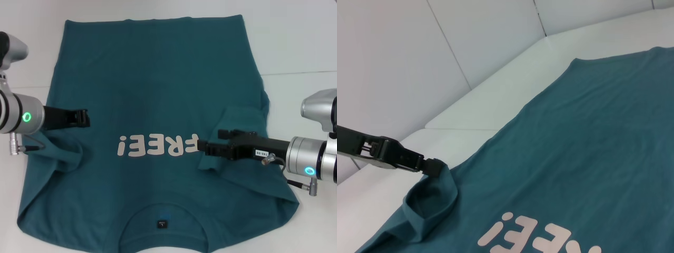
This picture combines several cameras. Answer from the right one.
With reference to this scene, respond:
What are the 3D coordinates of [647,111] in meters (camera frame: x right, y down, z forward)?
(0.193, -0.024, 0.449)

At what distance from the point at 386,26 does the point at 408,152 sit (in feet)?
1.639

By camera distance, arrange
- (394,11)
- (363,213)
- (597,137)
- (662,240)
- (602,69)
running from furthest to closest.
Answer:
(394,11) > (602,69) > (363,213) > (597,137) > (662,240)

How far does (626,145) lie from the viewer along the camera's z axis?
0.400 m

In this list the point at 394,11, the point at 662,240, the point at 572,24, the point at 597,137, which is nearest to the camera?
the point at 662,240

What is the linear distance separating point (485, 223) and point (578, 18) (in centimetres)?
85.3

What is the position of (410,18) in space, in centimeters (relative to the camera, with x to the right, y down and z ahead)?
(-25.7, -28.7, 84.3)

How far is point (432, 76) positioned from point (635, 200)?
2.326 ft

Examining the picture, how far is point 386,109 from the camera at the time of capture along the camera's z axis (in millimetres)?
821

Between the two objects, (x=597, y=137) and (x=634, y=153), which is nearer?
(x=634, y=153)

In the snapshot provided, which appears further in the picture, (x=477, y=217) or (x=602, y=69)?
(x=602, y=69)

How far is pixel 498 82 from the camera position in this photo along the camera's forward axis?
0.911 m

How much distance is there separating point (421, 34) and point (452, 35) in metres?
0.099

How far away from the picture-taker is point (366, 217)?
538 mm

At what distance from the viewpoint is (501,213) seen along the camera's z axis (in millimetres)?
383

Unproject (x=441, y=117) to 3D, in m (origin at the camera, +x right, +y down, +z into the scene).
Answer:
(-0.179, -0.029, 0.858)

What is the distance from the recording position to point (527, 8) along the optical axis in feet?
3.639

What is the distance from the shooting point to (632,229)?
0.940ft

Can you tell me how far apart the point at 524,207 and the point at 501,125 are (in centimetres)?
27.9

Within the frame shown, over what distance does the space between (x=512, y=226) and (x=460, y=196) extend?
12.4 centimetres

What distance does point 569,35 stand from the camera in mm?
1037

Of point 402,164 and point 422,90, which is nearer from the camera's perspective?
point 402,164

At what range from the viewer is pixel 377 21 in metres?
0.788
